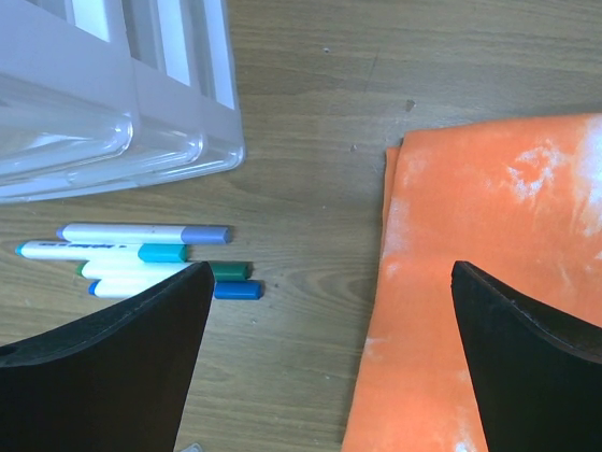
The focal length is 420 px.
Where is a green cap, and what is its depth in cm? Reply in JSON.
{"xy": [152, 252], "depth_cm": 29.0}
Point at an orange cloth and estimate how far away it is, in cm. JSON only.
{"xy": [564, 206], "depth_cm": 24.2}
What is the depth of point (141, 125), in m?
0.161
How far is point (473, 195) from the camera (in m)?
0.245
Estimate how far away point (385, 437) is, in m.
0.277
